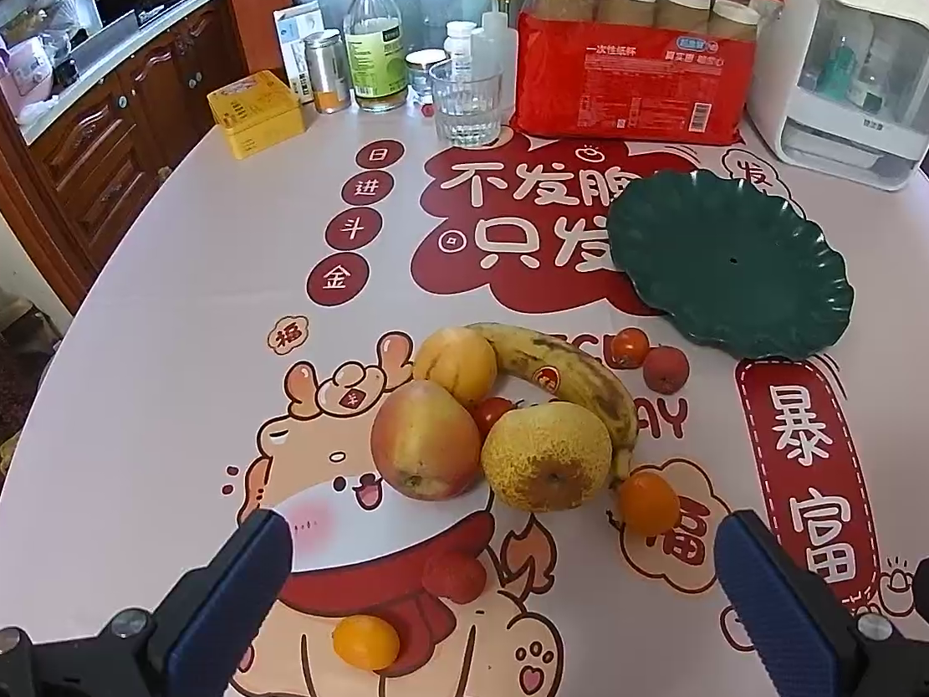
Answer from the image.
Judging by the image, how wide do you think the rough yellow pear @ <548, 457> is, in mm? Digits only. 70
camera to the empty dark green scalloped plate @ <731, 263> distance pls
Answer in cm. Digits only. 42.7
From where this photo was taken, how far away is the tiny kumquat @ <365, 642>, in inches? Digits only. 9.4
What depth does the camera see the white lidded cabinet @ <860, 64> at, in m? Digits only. 0.422
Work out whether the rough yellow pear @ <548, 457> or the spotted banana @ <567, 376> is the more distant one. spotted banana
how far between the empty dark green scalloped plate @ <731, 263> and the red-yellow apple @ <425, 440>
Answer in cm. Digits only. 32.5
